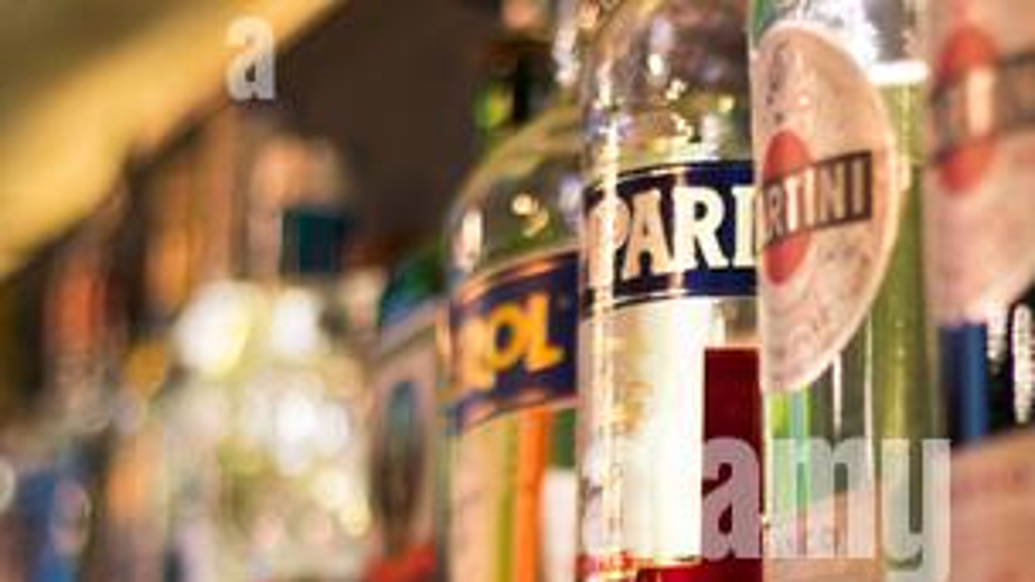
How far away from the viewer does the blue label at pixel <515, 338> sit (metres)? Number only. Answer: 1.425
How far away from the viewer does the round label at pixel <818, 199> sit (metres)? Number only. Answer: 1.214
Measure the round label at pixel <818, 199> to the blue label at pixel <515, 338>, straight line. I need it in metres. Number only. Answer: 0.229
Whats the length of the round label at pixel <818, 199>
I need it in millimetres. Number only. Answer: 87
